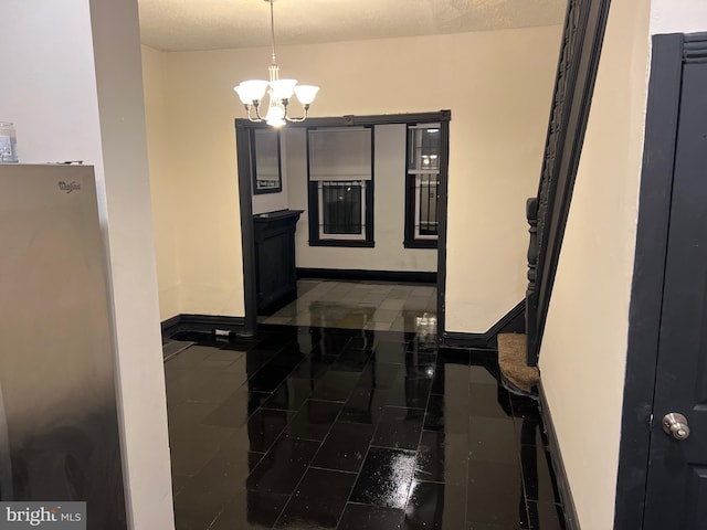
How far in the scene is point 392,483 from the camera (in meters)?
2.62

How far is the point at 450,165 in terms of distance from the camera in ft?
14.5

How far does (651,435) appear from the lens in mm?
1452

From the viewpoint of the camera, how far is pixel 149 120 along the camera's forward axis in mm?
4664

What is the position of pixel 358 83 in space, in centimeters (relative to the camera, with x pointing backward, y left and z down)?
(-446, -4, -157)

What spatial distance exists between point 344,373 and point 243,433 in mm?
1117

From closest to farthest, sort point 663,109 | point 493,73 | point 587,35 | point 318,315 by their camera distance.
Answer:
point 663,109 < point 587,35 < point 493,73 < point 318,315

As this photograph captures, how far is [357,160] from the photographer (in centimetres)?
719

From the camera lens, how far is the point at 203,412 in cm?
340

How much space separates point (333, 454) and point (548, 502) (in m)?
1.14

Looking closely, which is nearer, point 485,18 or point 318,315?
point 485,18

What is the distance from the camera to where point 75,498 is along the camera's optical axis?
5.04 feet

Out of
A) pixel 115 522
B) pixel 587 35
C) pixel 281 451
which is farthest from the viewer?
pixel 281 451

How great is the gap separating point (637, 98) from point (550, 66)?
9.80ft

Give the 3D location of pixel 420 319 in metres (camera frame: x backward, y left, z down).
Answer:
(-5.54, -0.72, 0.59)

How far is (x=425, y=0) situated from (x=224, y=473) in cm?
315

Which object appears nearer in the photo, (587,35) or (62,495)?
(62,495)

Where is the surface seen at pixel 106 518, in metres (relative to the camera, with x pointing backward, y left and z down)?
(-1.67, 0.80, 0.82)

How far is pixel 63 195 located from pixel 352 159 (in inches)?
234

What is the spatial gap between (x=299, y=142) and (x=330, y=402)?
462cm

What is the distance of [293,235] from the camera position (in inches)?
262

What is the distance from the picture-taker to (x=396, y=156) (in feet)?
23.0

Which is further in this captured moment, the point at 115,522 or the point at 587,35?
the point at 587,35
